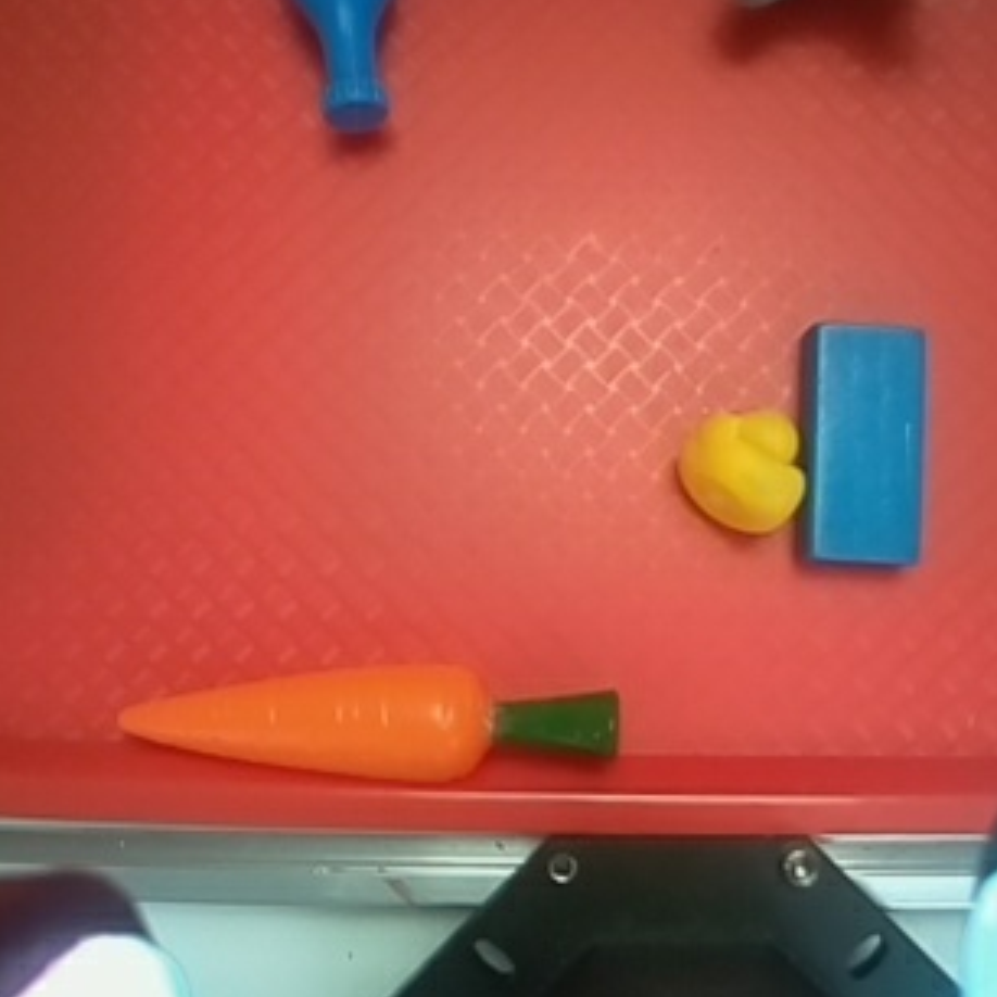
Input: To hold on to the part of the red tray at 128,353 with a single half-width crop, which side should I cut away, right or left?
a) right
b) left
Output: a
Input: If you stood behind the camera looking the way it points, which hand would be on the side of the flat blue block at 865,441: left or right?
a) right
b) left
Output: a
Input: Knock the orange carrot at 337,724 into the yellow duck at 741,470: which way does the yellow duck at 741,470 go on camera, right or left?
a) left
b) right
Output: b
Input: With the camera held level facing north, which way from centre lies the yellow duck at 741,470, west or east?
a) west
b) east
Output: b
Input: Going sideways from the right border of the picture to the flat blue block at 865,441, would the path cross the orange carrot at 337,724's horizontal position?
a) no
b) yes
Output: a
